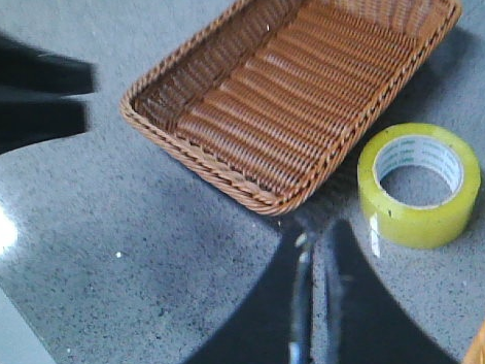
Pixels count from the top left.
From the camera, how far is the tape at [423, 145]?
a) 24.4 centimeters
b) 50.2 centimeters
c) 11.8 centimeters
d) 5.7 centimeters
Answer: b) 50.2 centimeters
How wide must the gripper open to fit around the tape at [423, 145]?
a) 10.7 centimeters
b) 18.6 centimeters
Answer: a) 10.7 centimeters
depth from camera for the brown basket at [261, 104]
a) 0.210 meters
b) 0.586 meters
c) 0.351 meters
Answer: b) 0.586 meters
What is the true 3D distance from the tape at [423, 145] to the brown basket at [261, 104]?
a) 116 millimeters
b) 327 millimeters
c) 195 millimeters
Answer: c) 195 millimeters
